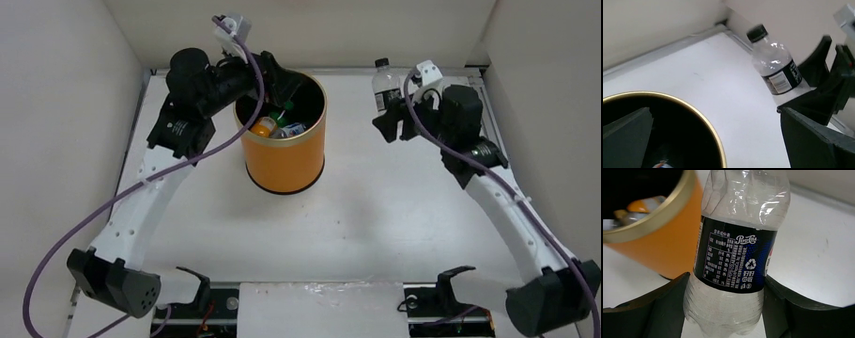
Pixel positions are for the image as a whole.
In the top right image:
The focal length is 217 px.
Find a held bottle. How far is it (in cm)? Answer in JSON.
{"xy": [774, 66], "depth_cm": 32.8}
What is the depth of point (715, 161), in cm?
31.2
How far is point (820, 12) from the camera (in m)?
0.68
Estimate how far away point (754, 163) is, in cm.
58.5
